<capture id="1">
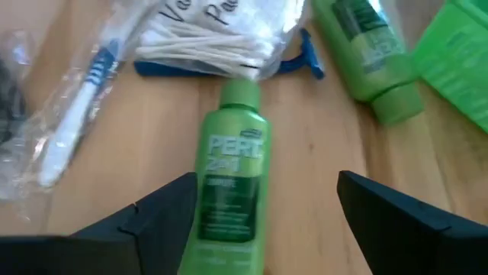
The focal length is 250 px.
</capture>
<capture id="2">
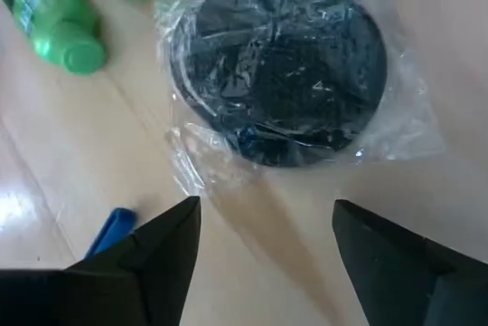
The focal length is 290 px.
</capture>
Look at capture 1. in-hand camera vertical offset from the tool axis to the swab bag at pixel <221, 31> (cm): up by 6
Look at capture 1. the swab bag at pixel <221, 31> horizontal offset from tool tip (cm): left by 3
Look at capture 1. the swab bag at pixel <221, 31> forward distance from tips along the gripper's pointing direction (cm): 6
